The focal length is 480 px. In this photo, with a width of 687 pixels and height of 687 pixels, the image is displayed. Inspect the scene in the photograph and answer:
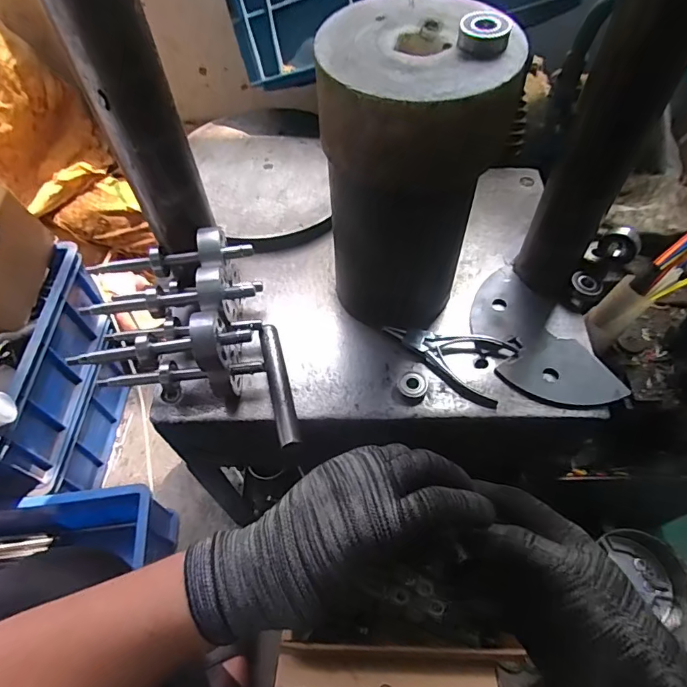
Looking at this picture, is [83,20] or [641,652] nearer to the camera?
[641,652]

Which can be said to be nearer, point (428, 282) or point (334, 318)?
point (428, 282)

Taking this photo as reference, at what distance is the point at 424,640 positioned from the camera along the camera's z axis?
0.73 meters

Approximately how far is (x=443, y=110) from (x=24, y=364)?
70.1cm

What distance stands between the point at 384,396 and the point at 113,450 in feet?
2.31

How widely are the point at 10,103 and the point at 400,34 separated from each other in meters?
0.81

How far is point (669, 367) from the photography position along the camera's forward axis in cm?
58.3

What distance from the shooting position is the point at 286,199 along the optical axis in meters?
0.63

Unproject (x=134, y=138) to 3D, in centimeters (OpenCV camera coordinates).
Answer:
(-17.2, -16.7, 41.3)

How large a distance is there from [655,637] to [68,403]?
0.88 meters

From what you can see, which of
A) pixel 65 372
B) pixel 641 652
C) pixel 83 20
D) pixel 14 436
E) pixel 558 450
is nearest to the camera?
pixel 641 652

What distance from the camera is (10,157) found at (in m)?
0.91

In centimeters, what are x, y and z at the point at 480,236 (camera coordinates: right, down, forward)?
(17.0, -13.0, 60.3)

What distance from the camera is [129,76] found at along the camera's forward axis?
0.38 m

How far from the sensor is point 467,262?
1.896 feet

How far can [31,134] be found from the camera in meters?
0.92

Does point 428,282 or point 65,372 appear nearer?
point 428,282

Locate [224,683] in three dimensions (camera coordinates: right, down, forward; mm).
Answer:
(-175, 502, 657)

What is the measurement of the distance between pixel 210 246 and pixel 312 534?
1.024ft

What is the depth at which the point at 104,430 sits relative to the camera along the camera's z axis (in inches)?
37.04

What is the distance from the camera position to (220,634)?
0.846 feet

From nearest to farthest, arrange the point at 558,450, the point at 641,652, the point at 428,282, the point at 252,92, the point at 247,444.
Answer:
the point at 641,652 < the point at 428,282 < the point at 558,450 < the point at 247,444 < the point at 252,92

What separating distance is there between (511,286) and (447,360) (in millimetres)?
130
